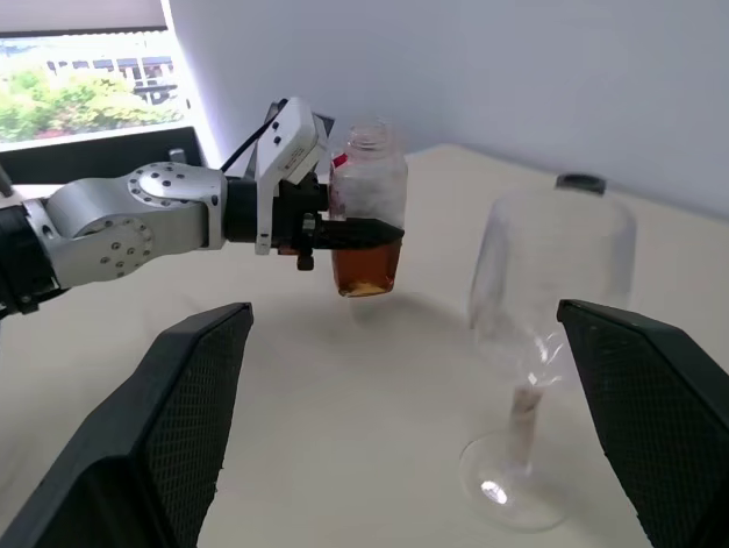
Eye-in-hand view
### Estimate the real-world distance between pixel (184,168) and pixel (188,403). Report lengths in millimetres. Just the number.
312

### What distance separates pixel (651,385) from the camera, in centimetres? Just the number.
7.2

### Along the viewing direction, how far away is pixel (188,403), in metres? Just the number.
0.068

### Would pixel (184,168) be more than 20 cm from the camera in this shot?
Yep.

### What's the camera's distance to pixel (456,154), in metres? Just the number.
0.892

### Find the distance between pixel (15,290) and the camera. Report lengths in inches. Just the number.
10.9

